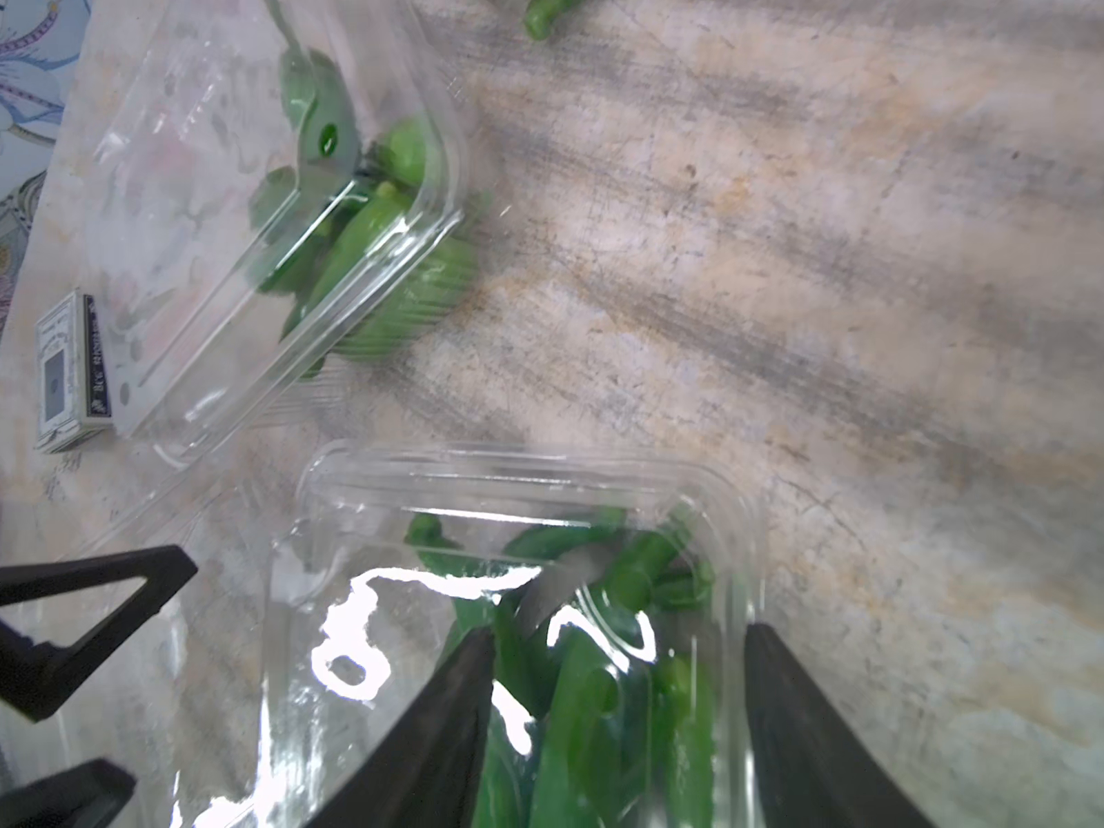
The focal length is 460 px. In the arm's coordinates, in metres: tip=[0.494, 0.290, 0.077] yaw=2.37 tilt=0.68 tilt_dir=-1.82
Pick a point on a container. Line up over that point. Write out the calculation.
Container: pixel (294, 188)
Going straight down, the gripper lands at: (691, 583)
Offset right in the image ≈ -0.133 m
Offset up in the image ≈ 0.128 m
Image right, in the arm's axes = (cos(yaw), sin(yaw)) = (cos(2.37), sin(2.37)) = (-0.717, 0.697)
Image up, in the arm's axes = (-sin(yaw), cos(yaw)) = (-0.697, -0.717)
Move = offset right × image right + offset up × image up = -0.133 × (-0.717, 0.697) + 0.128 × (-0.697, -0.717) = (0.006, -0.184) m
Target = tip + move = (0.494, 0.290) + (0.006, -0.184) = (0.500, 0.106) m
Distance to move = √(0.006² + (-0.184)²) = 0.184 m
Lined up to begin with (within 0.02 m)? 0.184 ≥ 0.02, so no
